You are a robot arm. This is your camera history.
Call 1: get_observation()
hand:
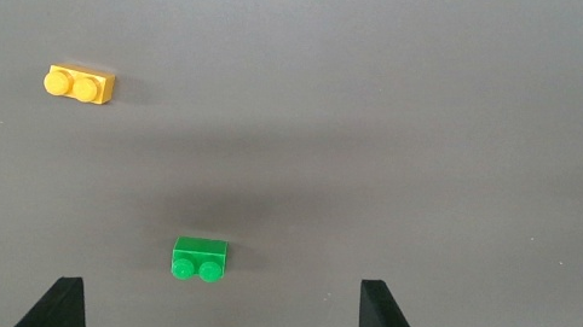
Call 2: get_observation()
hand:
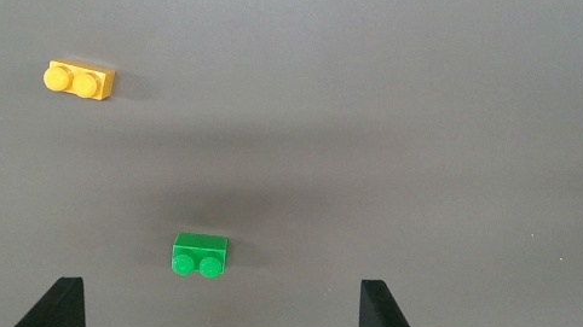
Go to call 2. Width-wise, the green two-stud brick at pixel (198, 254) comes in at 6.5 centimeters.
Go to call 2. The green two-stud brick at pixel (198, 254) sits 55.2 centimeters from the camera.
